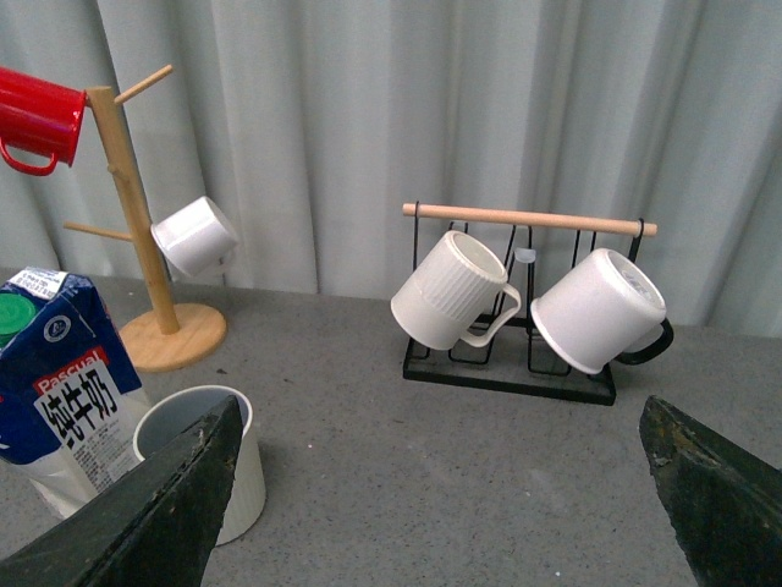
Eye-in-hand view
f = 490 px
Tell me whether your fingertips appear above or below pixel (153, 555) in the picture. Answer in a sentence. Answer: The fingertips appear above pixel (153, 555) in the picture.
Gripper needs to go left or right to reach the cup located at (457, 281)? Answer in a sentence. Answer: For alignment with the cup located at (457, 281), the direction of travel is right.
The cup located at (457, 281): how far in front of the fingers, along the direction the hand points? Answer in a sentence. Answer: Looking down the gripper's axis, the fingertips are behind the cup located at (457, 281) by 0.322 meters.
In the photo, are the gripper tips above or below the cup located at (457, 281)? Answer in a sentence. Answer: In the photo, the gripper tips are below the cup located at (457, 281).
